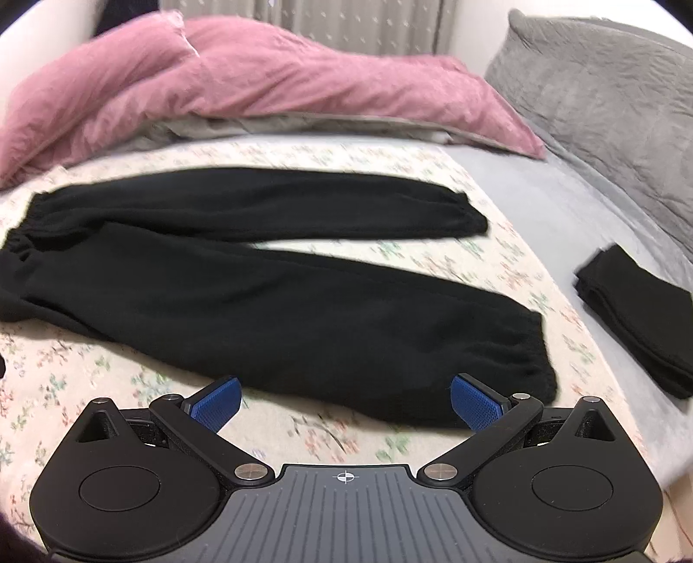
Prompt: What is the distance between the camera and the spot at pixel (268,179) in centimeters? Answer in JSON.
Response: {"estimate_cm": 47.9}

Prompt: What's the distance from my viewpoint to the spot at pixel (321,64) in centimeters? Answer in JSON.
Response: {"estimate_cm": 64.4}

Prompt: How far is it from the spot at pixel (123,114) over to the pants located at (243,303) in centimeters? Answer in JSON.
Response: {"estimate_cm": 65.7}

Prompt: is the pants located at (243,303) closer than 70 cm to the camera
Answer in JSON.
Response: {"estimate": true}

Prompt: Now determine: the spot at pixel (234,231) or the spot at pixel (247,200), which is farther from the camera? Answer in JSON.
Response: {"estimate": "spot at pixel (247,200)"}

